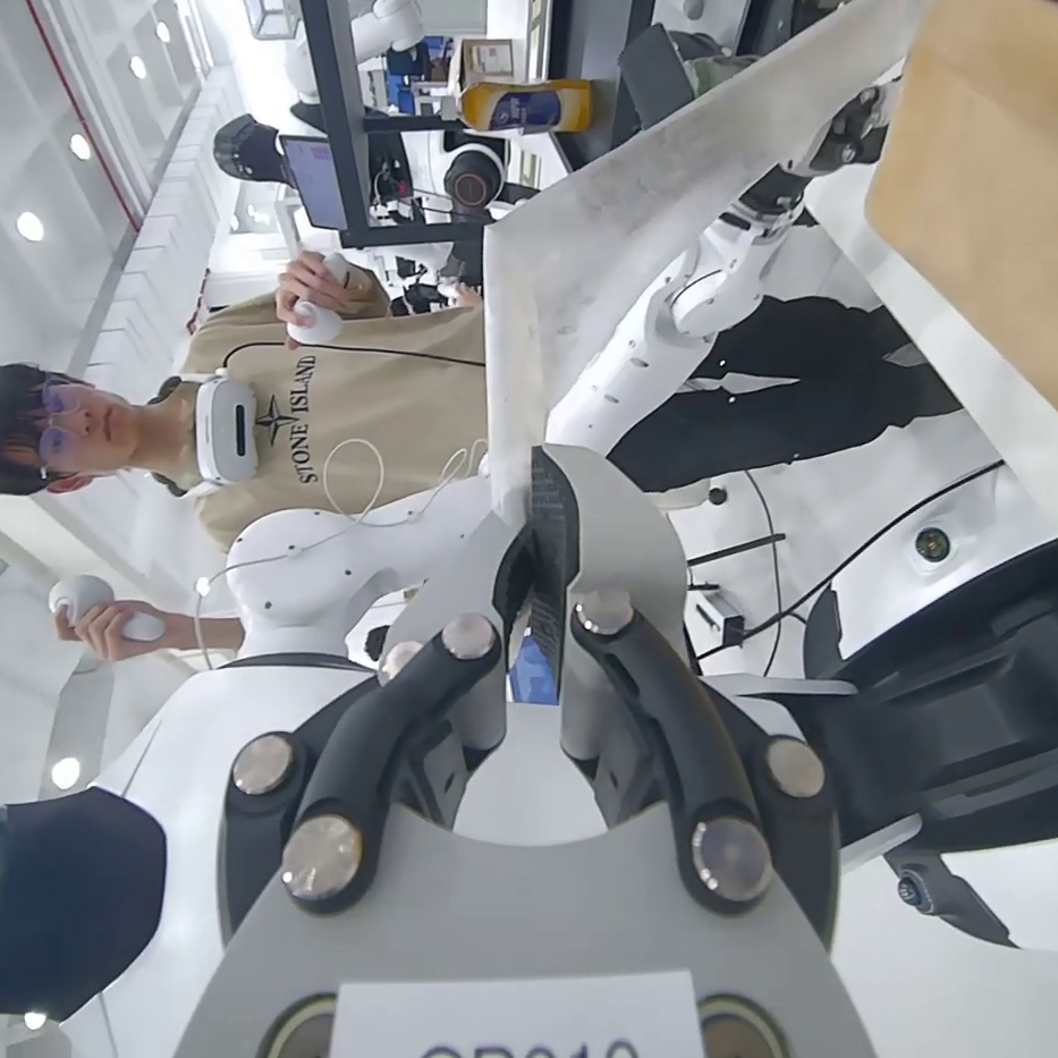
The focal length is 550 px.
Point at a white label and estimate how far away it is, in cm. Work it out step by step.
Position in the image: (632, 1014)
Edges: (336, 1014), (697, 1014)
Apparent size = 697 - 336 = 361 px
True size: about 3.1 cm
Distance from the camera = focal length * true size / apparent size = 550 * 3.1 / 361 = 4.7 cm
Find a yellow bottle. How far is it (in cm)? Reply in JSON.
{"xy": [491, 108], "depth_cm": 72.8}
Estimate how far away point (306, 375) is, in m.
0.776
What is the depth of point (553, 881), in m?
0.055
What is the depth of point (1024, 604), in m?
0.612
